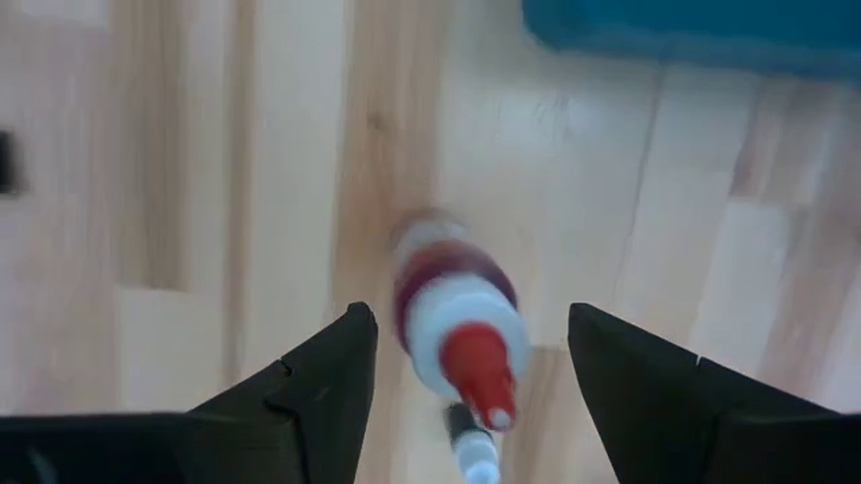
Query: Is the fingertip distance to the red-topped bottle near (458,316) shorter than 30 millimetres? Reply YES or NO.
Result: YES
